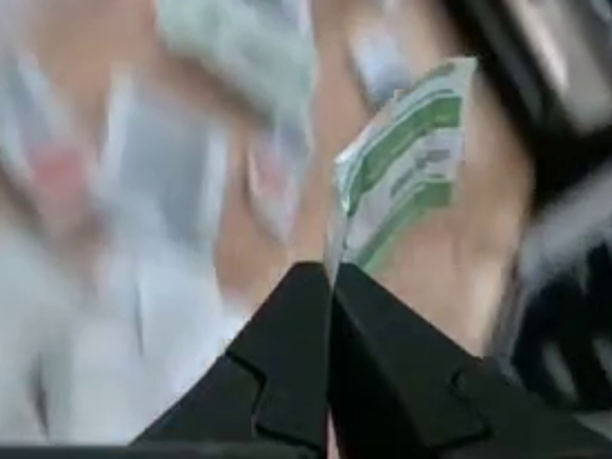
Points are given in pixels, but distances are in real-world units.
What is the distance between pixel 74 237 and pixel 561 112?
0.421m

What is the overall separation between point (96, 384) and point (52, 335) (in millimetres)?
20

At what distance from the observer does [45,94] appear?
22.7 cm

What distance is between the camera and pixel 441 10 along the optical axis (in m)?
0.494

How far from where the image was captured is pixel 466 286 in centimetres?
41.9

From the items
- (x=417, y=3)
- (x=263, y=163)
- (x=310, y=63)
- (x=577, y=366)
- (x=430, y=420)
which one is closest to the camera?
(x=430, y=420)

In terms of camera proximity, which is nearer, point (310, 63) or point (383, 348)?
point (383, 348)

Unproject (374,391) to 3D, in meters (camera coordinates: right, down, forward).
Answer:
(0.007, 0.016, 0.073)

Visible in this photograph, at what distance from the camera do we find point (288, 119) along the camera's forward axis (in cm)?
32.4

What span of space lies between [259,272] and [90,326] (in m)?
0.085

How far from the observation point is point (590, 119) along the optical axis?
0.529 meters

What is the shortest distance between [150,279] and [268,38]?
0.138 metres

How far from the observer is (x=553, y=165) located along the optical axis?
0.544 m

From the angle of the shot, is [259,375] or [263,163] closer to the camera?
[259,375]

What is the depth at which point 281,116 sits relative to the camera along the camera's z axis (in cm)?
32.1

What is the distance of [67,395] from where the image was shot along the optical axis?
203 mm

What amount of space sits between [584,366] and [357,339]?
0.610 m

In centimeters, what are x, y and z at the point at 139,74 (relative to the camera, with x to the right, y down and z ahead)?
(-6.3, -5.8, 26.3)

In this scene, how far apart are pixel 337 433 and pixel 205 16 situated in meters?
0.236

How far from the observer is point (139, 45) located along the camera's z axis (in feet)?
0.878

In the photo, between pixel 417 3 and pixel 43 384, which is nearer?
pixel 43 384

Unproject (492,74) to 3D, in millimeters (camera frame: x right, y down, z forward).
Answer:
(136, -114, 530)

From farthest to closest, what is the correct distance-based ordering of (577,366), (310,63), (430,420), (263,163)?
(577,366) > (310,63) > (263,163) > (430,420)
